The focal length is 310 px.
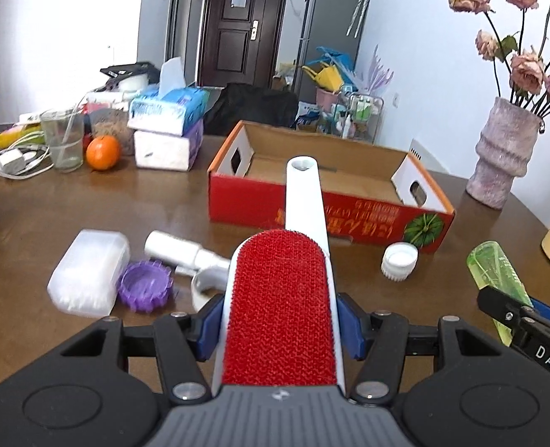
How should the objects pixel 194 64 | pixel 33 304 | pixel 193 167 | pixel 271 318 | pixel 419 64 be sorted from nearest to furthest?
pixel 271 318 → pixel 33 304 → pixel 193 167 → pixel 419 64 → pixel 194 64

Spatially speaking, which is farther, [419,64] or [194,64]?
[194,64]

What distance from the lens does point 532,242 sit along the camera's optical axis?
0.488 m

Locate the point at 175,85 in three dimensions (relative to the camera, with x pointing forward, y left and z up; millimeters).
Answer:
(484, 174, 238)

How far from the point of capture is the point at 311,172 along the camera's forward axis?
0.748ft

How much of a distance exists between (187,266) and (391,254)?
23.4 cm

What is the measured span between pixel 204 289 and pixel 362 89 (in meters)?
2.259

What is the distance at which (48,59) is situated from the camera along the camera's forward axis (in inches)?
82.35

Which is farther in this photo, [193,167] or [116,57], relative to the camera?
[116,57]

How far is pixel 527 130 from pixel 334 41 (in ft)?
8.620

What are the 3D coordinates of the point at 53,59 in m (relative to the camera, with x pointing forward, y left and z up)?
(2.103, 2.114, 1.548)

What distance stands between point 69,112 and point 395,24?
2138 millimetres

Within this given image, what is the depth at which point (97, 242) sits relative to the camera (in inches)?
11.05

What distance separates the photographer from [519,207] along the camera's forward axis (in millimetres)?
627

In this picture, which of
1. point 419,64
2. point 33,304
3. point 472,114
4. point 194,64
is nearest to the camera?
point 33,304

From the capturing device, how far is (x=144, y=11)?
6.878 ft

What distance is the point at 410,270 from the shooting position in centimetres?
34.7

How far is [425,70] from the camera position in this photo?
1.396 metres

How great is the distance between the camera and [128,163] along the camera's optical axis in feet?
1.680

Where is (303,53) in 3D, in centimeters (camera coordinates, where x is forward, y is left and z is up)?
(266.3, -25.9, 161.7)

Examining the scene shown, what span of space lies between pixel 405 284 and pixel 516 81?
40.0cm

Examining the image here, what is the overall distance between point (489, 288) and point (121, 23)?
9.602 ft

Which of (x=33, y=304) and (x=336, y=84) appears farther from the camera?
(x=336, y=84)
